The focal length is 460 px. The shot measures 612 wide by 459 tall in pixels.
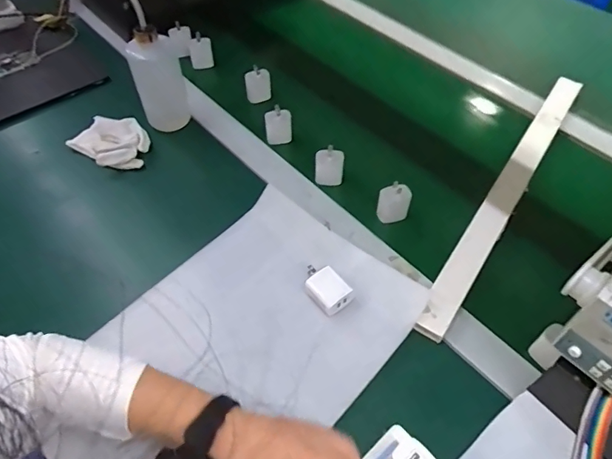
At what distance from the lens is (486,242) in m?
0.596

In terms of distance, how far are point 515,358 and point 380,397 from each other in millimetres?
172

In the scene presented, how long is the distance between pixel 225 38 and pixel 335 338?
74.3 cm

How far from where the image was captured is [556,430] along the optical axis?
44.7 cm

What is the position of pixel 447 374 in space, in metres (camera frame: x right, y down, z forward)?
(0.156, 0.160, 0.506)

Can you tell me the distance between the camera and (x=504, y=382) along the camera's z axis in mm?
510

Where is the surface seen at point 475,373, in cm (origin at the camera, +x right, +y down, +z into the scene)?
(18.6, 15.7, 50.3)

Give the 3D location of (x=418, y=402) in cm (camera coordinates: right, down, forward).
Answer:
(12.0, 18.5, 48.9)

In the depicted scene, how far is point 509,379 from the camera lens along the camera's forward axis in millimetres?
513

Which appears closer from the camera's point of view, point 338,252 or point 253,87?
point 338,252

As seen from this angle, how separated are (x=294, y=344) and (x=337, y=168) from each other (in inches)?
10.93

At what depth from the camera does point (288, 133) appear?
2.465 ft

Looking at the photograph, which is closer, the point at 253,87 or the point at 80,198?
the point at 80,198

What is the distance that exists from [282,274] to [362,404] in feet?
0.594

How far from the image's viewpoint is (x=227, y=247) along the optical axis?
0.592 meters

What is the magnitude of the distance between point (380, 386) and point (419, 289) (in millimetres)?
123

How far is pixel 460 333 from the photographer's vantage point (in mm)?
537

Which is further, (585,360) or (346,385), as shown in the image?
(346,385)

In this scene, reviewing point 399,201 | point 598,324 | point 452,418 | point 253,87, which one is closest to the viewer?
point 598,324

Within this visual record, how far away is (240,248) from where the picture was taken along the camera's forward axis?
23.33 inches

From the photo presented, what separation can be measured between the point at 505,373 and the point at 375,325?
0.153 meters

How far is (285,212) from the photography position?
611mm

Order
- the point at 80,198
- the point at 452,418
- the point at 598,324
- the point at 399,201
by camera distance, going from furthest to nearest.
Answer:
1. the point at 80,198
2. the point at 399,201
3. the point at 452,418
4. the point at 598,324
